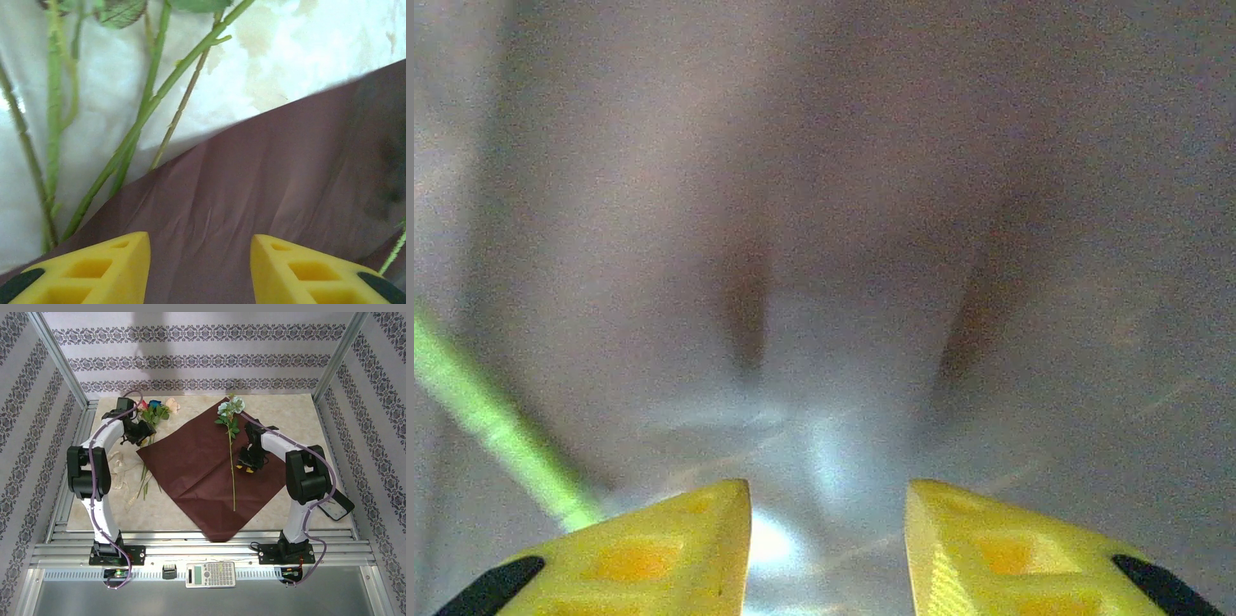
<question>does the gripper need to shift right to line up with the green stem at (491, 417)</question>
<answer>no</answer>
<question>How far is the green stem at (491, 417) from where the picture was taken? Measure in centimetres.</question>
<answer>In camera coordinates, the green stem at (491, 417) has a depth of 12.4 cm.</answer>
